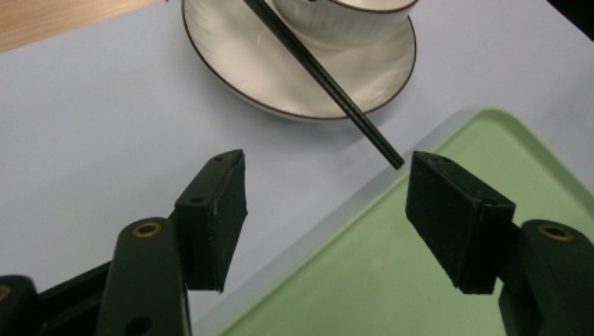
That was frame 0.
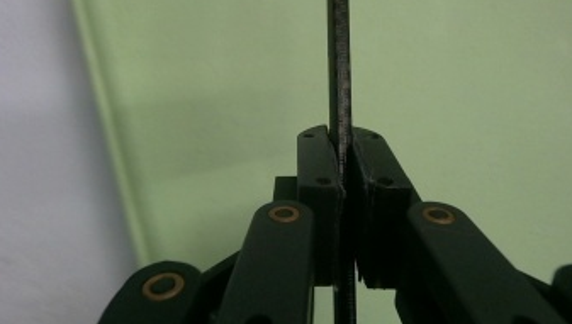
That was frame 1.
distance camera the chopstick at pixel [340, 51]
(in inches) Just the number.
3.8
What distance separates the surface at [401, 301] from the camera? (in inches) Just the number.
3.1
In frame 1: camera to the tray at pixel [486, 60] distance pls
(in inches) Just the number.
8.6
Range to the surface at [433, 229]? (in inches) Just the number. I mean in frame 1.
2.7
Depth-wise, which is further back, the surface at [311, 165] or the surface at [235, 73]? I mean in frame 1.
surface at [235, 73]
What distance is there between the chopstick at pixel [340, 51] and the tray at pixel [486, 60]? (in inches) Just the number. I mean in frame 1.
6.5
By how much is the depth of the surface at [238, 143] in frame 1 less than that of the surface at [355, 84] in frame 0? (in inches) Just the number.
4.3
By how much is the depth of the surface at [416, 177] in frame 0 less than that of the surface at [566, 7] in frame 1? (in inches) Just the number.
7.0
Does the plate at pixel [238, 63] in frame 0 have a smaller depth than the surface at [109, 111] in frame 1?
nope
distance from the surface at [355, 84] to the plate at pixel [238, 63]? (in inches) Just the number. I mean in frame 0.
3.7
